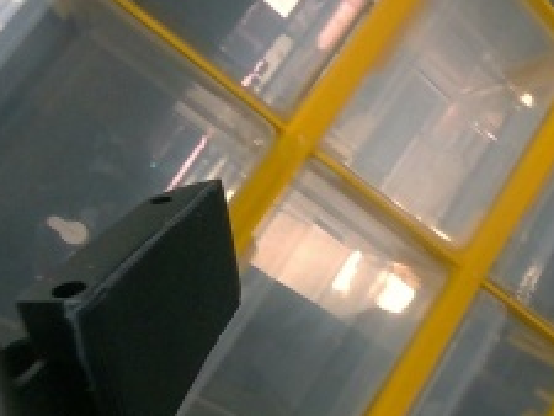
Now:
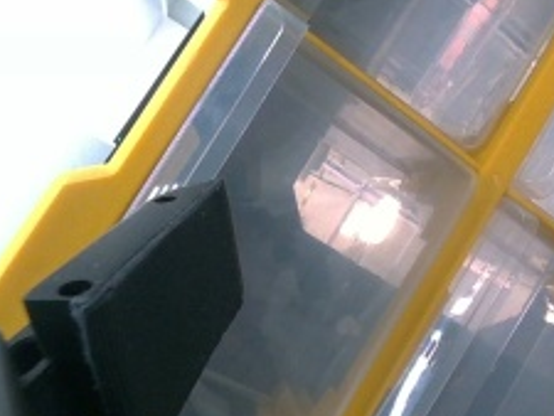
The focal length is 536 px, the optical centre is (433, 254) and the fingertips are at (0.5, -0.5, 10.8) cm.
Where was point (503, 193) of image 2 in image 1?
[310, 152]
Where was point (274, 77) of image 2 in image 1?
out of view
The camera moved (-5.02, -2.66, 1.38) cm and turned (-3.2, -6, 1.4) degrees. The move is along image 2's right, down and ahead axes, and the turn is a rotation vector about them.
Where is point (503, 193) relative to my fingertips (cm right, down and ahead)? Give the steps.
In image 1: (310, 152)
Lens distortion: small
Without the rotation = (310, 152) rotated by (3.2, 6, -1.4) degrees = (364, 125)
Shift in x = 364 - 503 = -139 px
Pixels from centre = 364 - 433 = -69 px
Depth = (focal length * move right - pixels from centre * move ahead) / shift = (536 * (-5.02) - (-69) * 1.38) / (-139) = (-2690.72 - (-95.22)) / (-139) = -2595.5 / (-139) = 18.7 cm
Right of the camera = (x - centre x) * depth / focal length = (503 - 433) * 18.7 / 536 = 2.4 cm
Down from the camera = (y - centre y) * depth / focal length = (193 - 254) * 18.7 / 536 = -2.1 cm
From the fingertips = (right, down, depth) - fingertips = (2.4, -2.1, 18.7) - (0.5, -0.5, 10.8) = (1.9, -1.6, 7.9) cm
Would closing now pinch that exact spot? no
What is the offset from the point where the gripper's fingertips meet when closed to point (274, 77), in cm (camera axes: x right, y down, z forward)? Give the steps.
In image 1: out of view, so can't triangulate
Depth by eye ≈ 13.9 cm
Right of the camera = (x - centre x) * depth / focal length = (274 - 433) * 13.9 / 536 = -4.1 cm
Down from the camera = (y - centre y) * depth / focal length = (77 - 254) * 13.9 / 536 = -4.6 cm
From the fingertips = (right, down, depth) - fingertips = (-4.1, -4.6, 13.9) - (0.5, -0.5, 10.8) = (-4.6, -4.1, 3.1) cm
Would closing now pinch that exact spot? no
